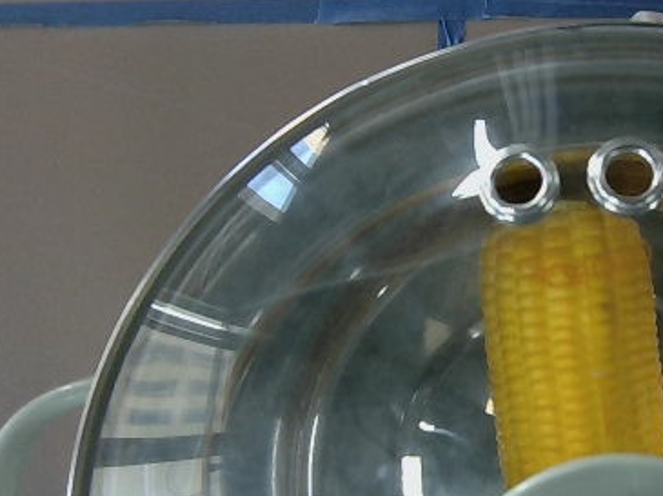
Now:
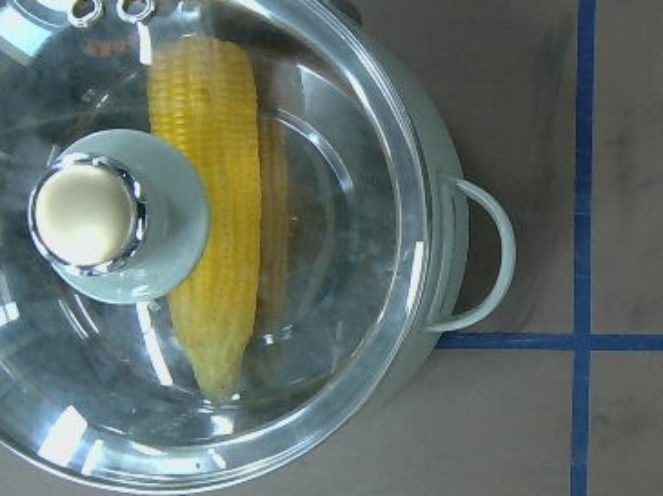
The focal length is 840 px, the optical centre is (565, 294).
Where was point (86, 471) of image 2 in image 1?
out of view
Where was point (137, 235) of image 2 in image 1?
out of view
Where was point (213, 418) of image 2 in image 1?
out of view
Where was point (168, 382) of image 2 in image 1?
out of view
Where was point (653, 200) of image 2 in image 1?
out of view
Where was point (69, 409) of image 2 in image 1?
out of view
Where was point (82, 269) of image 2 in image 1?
out of view
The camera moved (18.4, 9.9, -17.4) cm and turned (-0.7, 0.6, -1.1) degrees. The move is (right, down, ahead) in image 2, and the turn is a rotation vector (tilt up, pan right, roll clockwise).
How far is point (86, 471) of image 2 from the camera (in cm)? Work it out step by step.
Match in image 1: out of view, so can't triangulate
Estimated depth ≈ 37.7 cm
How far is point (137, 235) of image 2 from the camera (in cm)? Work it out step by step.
Match in image 1: out of view, so can't triangulate
Estimated depth ≈ 31.3 cm
